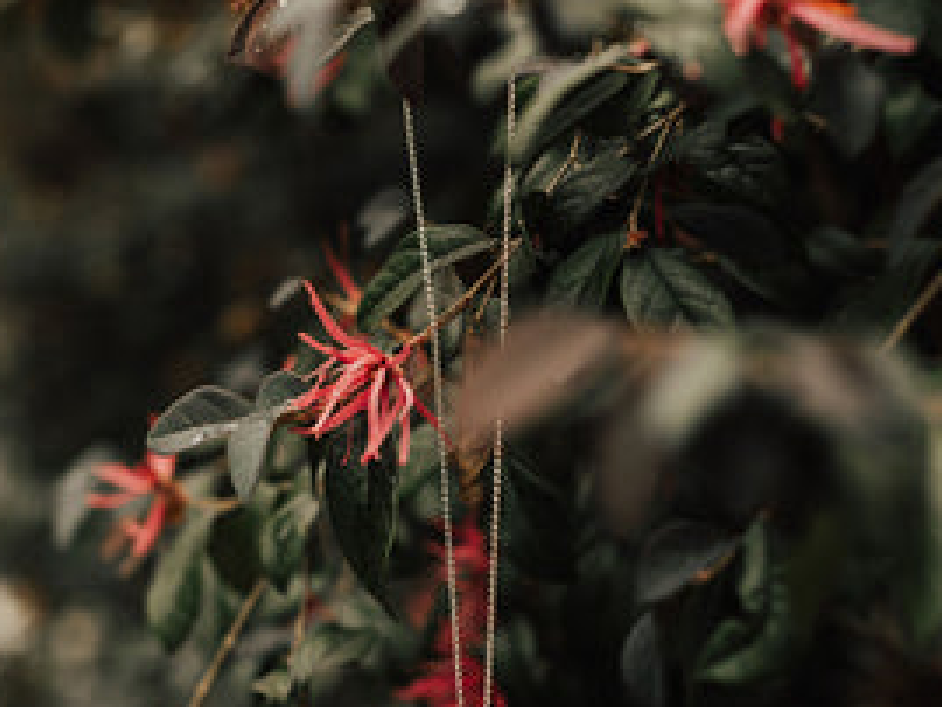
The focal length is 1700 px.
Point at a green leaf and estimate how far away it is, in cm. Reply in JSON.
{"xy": [754, 624], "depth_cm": 37.0}
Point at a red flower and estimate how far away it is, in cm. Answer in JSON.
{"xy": [789, 8], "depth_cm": 33.2}
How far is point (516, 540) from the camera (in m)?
0.425
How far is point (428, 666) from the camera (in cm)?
48.7
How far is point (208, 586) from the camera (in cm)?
49.2
